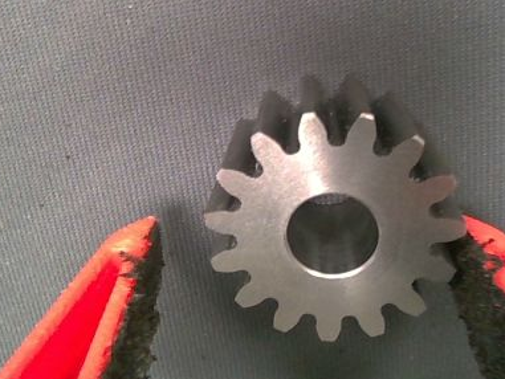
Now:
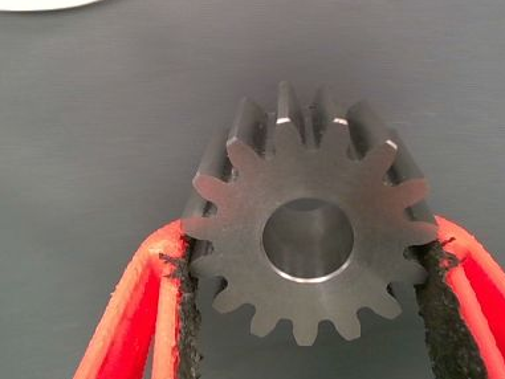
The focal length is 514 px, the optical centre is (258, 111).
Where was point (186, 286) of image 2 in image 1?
on the gripper
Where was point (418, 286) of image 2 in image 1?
on the gripper
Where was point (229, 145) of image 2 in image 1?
moved
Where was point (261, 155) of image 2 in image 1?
moved
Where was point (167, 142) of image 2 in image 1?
out of view
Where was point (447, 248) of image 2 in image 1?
on the gripper
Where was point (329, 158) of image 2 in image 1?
moved
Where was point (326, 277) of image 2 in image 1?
moved
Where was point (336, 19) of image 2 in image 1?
[111, 14]
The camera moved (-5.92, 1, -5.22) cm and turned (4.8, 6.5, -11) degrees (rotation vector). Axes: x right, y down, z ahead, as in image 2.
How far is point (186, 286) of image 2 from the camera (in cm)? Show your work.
In image 1: it moves with the camera, so can't triangulate
Depth by eye: about 7.8 cm
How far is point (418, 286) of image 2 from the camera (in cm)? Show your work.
In image 1: it moves with the camera, so can't triangulate
Depth by eye: about 8.8 cm
